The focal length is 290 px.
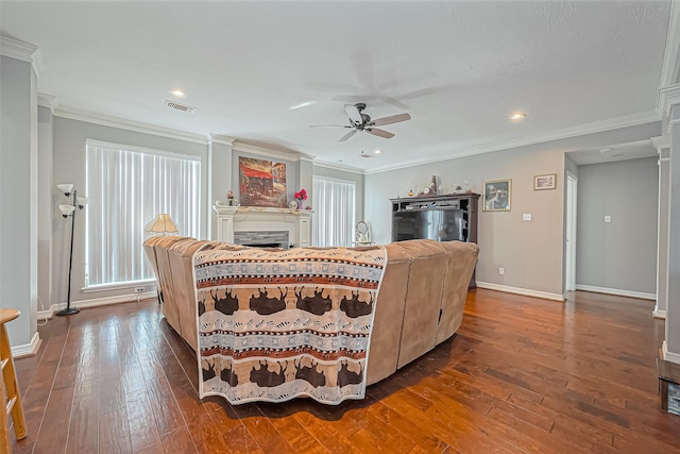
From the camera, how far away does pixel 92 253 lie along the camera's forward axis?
3883 mm

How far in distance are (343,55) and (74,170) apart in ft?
12.4

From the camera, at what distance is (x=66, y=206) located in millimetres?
3502

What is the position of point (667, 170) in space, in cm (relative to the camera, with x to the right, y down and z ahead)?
(405, -70, 353)

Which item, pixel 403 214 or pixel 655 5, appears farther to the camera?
pixel 403 214

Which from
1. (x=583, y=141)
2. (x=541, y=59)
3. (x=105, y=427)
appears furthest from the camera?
(x=583, y=141)

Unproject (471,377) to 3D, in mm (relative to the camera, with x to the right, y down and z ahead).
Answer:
(980, 1127, 2133)

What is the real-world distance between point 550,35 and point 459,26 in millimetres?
739

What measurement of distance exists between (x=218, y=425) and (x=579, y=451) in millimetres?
1889

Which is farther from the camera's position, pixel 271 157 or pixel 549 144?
pixel 271 157

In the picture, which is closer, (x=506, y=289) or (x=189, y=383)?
(x=189, y=383)

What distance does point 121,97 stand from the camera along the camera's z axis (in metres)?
3.32

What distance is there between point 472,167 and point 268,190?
392 cm

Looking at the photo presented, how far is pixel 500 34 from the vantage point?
217cm

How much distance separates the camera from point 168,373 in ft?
7.08

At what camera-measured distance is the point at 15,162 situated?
2.41 m

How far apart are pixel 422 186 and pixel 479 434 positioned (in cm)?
521

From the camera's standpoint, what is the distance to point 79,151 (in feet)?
12.3

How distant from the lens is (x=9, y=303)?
239cm

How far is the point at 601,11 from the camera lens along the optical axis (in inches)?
75.5

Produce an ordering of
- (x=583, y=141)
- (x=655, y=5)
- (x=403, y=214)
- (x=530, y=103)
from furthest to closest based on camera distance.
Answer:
(x=403, y=214) > (x=583, y=141) > (x=530, y=103) > (x=655, y=5)

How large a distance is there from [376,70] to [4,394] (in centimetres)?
319

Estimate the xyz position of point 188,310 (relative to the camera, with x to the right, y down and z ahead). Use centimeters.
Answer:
(-120, 66, 226)
